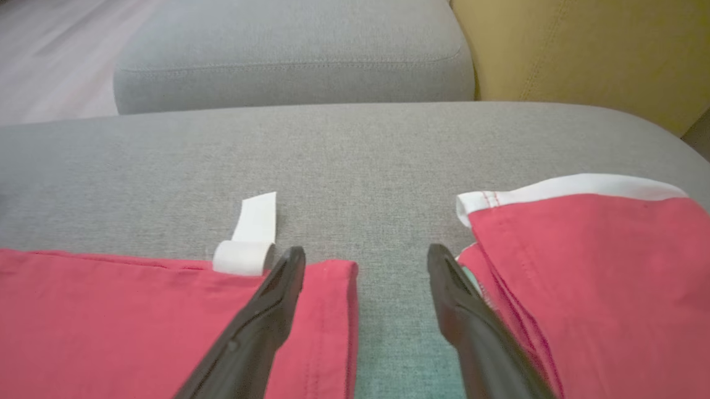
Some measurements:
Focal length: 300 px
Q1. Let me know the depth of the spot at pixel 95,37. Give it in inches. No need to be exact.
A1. 55

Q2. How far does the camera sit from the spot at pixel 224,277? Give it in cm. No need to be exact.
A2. 15

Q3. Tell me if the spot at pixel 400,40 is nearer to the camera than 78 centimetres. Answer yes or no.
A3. Yes

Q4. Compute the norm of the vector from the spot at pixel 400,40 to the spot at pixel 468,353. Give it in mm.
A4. 460

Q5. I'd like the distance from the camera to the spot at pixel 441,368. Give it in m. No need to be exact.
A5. 0.13

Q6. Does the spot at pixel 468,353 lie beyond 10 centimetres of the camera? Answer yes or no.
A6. No

